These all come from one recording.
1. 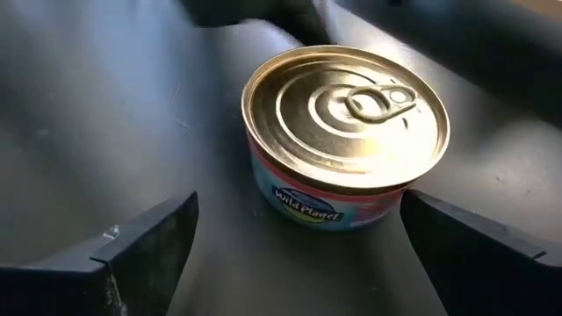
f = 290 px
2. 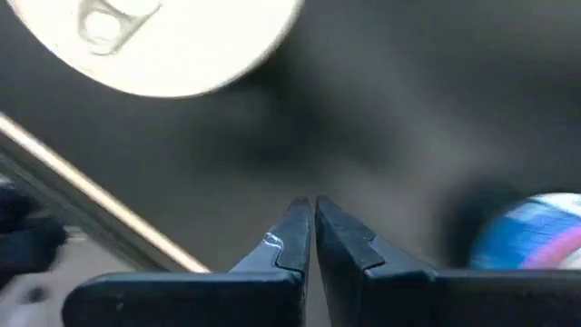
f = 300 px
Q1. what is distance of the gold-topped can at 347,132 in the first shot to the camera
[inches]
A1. Somewhere near 4.2 inches.

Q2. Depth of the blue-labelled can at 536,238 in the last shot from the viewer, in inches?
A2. 5.3 inches.

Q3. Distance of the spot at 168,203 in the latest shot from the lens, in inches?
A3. Depth: 6.2 inches.

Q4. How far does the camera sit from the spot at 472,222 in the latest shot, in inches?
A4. Roughly 6.3 inches from the viewpoint.

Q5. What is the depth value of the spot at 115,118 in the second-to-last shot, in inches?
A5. 6.8 inches, roughly.

